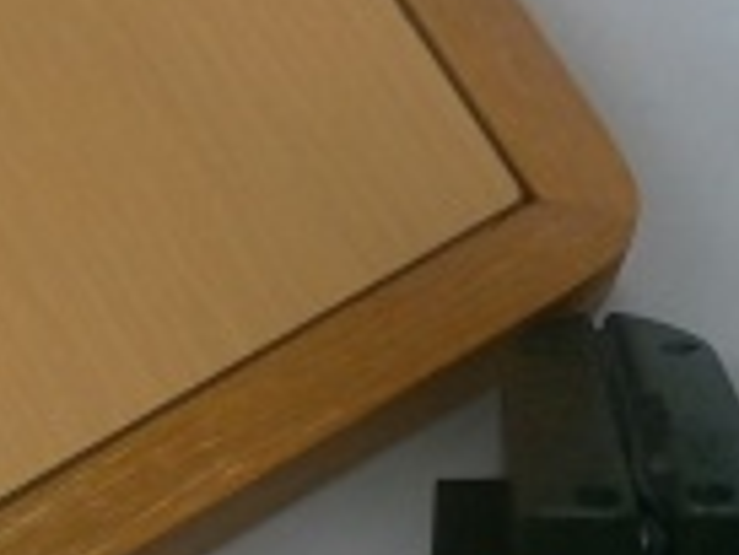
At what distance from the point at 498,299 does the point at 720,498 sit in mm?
49

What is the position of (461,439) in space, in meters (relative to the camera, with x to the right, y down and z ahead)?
(0.011, 0.019, 0.135)

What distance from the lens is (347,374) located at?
124 mm

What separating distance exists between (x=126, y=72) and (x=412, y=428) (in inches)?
2.04

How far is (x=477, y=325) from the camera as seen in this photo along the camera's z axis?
0.397 feet

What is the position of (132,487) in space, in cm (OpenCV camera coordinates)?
(-2.4, 2.2, 12.2)

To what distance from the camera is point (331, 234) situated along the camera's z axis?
0.13 metres

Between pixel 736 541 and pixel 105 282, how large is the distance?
79mm

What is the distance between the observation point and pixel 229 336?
0.13 meters

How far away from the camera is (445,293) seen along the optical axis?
125 millimetres

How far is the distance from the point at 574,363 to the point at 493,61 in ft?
0.16

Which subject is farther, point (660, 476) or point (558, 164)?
point (558, 164)

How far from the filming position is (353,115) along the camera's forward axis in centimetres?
13.4

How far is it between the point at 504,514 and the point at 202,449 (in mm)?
46

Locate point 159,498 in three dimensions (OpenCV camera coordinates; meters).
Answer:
(-0.021, 0.023, 0.121)

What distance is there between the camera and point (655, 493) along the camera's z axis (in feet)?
0.25

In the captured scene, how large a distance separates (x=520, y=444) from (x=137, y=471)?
0.173 feet

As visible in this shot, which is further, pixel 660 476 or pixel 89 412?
pixel 89 412

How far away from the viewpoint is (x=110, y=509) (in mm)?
122

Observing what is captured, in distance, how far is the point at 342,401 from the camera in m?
0.12
